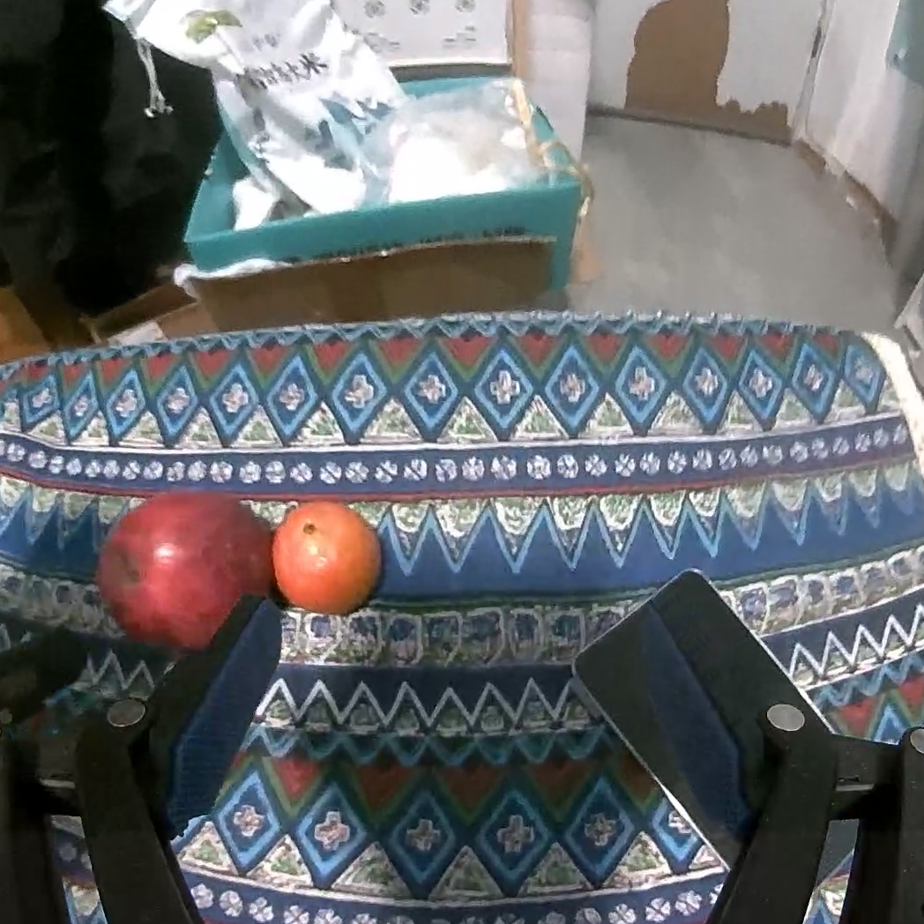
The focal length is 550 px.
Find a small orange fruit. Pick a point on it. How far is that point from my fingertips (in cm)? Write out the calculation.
Where the fingertips would meet: pixel (460, 613), depth ≈ 12.9 cm
Small orange fruit: pixel (324, 544), depth ≈ 20.3 cm
Forward = object depth − fingertip depth = 20.3 − 12.9 = 7.4 cm
Right of the fingertips ≈ -5.1 cm
Down from the fingertips ≈ -0.6 cm
Straight-line distance = √(forward² + right² + down²) = √(7.4² + (-5.1)² + (-0.6)²) = 9.0 cm
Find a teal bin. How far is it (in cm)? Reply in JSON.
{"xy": [545, 209], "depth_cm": 42.5}
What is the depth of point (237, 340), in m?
0.283
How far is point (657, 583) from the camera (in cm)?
22.9
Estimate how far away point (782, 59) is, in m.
1.033
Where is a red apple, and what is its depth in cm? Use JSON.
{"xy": [177, 563], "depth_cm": 17.6}
